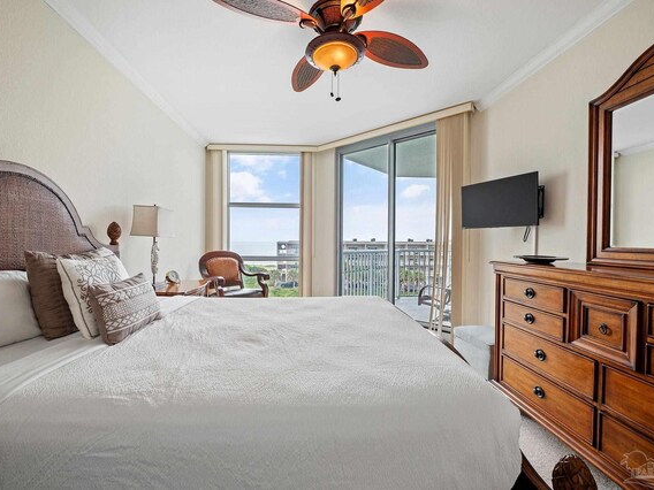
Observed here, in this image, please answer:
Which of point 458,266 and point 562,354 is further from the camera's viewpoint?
point 458,266

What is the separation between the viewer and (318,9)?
1.67 metres

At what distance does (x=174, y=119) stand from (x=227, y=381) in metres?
3.47

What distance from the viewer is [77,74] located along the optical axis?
6.63 ft

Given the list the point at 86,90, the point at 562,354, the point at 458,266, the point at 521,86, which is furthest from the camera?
the point at 458,266

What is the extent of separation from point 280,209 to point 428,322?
8.86ft

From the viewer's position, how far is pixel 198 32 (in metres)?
2.10

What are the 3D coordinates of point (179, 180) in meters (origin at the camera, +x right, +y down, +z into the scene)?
(-1.80, -0.79, 3.73)

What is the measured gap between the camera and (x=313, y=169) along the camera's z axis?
4715mm

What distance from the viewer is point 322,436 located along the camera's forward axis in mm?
762

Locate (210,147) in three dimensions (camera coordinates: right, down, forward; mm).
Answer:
(-1728, -1431, 4548)

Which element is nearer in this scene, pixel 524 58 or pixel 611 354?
pixel 611 354

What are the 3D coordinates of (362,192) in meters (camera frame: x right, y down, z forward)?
(0.50, -0.76, 4.54)

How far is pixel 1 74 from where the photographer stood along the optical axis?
152 cm

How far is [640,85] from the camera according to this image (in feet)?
5.59

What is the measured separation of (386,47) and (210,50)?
1.33 m

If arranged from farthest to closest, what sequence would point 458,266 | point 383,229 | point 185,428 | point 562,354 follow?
point 383,229 → point 458,266 → point 562,354 → point 185,428

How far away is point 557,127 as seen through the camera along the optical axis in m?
2.40

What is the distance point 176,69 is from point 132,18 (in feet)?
1.97

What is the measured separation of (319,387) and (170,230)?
2433mm

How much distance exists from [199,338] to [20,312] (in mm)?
732

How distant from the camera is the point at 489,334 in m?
2.56

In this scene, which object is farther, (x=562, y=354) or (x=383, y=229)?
(x=383, y=229)
